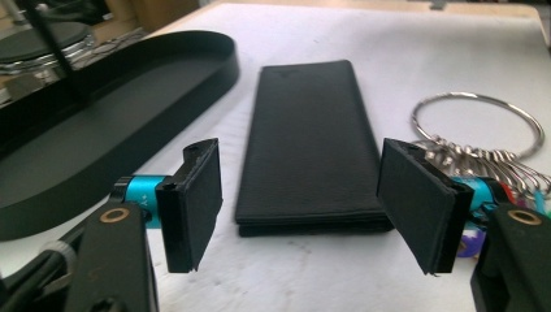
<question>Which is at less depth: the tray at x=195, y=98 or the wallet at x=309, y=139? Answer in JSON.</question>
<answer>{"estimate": "wallet"}</answer>
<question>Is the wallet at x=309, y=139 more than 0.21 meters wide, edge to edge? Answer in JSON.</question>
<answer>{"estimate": false}</answer>
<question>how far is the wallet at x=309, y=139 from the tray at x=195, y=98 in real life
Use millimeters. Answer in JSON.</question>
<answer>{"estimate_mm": 116}</answer>
